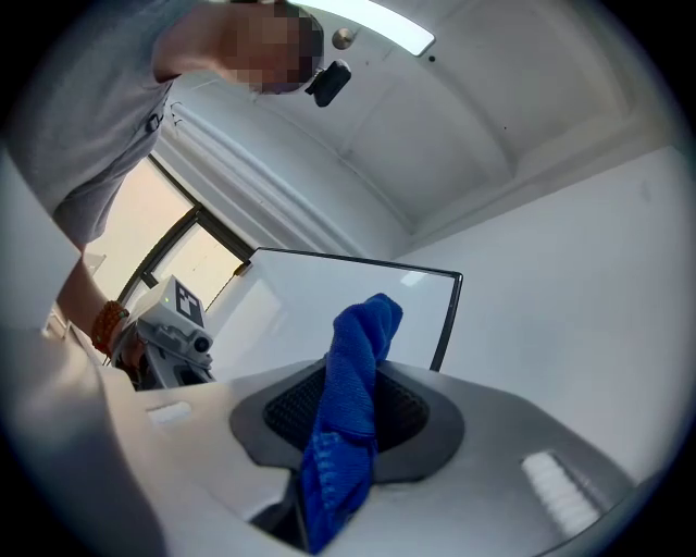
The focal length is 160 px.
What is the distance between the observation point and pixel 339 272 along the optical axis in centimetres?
60.5

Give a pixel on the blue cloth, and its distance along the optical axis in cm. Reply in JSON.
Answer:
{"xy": [352, 403], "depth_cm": 7.6}

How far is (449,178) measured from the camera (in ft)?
4.86

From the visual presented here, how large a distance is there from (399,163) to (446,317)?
6.209 feet

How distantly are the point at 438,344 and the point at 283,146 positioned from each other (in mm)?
2214

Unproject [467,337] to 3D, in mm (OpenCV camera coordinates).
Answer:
(527, 265, 611)

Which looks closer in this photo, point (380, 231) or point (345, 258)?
point (345, 258)

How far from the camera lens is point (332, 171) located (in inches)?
67.80

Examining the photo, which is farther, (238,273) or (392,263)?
(238,273)

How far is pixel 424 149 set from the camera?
136.5cm

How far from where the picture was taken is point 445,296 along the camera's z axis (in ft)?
1.29

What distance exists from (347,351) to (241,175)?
54.60 inches

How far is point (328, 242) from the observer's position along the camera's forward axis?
114.8 cm

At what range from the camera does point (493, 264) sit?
68.3cm

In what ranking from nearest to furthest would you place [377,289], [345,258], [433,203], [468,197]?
[377,289] → [345,258] → [468,197] → [433,203]

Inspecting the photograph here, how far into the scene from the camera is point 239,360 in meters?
0.54

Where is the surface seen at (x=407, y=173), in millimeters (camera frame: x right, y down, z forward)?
(691, -1201, 1661)

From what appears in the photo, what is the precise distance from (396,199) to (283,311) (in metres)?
2.00
